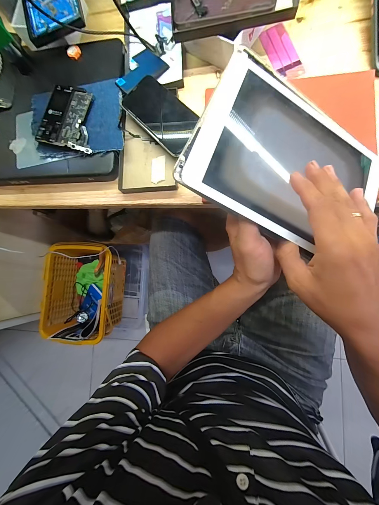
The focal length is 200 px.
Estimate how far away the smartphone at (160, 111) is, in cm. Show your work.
Edge pixels: (125, 94), (183, 149)
Physical size parallel to the image plane ≈ 12.6 cm
Apparent size = √((183 − 125)² + (149 − 94)²) = 80 px
Depth = focal length × physical size ÷ apparent size = 200 × 12.6 ÷ 80 = 31.5 cm
